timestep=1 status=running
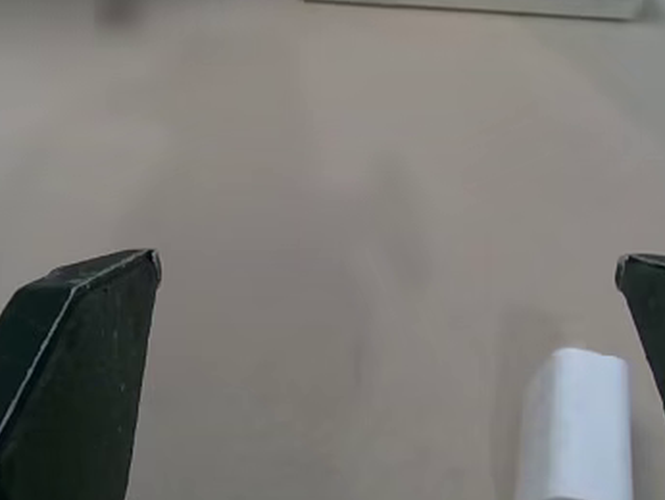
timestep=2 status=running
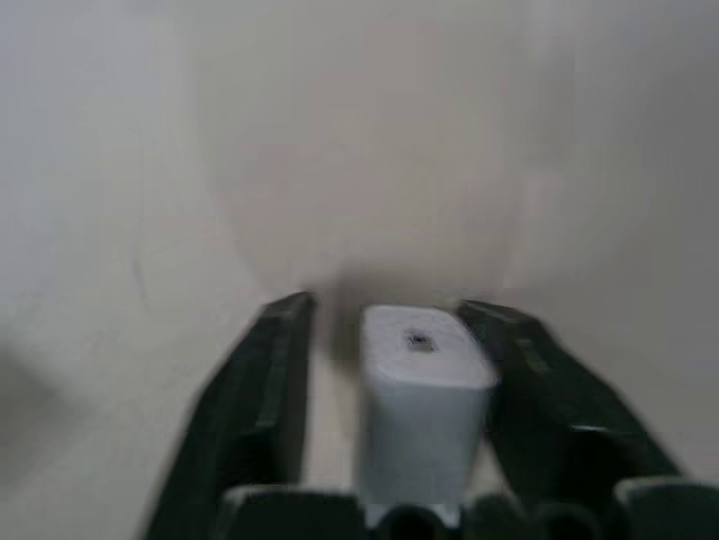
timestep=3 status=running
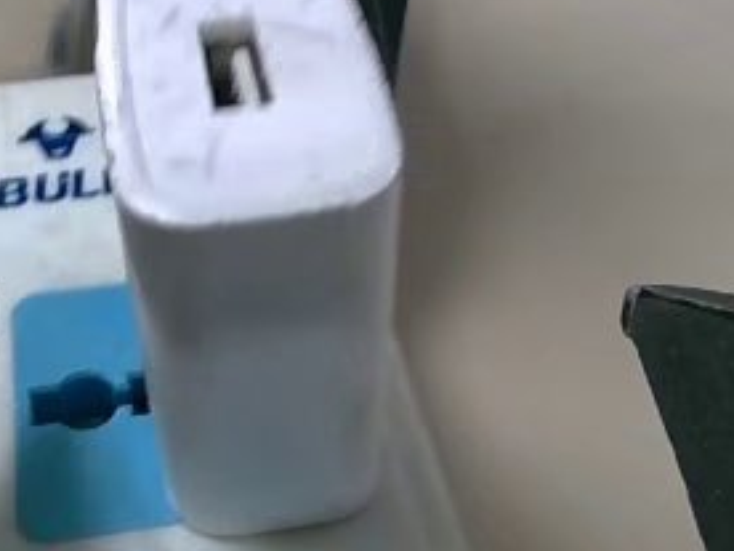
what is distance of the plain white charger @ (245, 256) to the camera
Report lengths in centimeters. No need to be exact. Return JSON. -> {"value_cm": 9}
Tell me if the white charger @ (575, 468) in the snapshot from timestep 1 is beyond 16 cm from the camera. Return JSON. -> {"value": true}
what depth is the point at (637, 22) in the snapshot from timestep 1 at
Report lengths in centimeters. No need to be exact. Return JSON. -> {"value_cm": 37}
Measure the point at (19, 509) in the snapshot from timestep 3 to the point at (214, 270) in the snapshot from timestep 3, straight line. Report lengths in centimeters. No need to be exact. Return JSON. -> {"value_cm": 4}
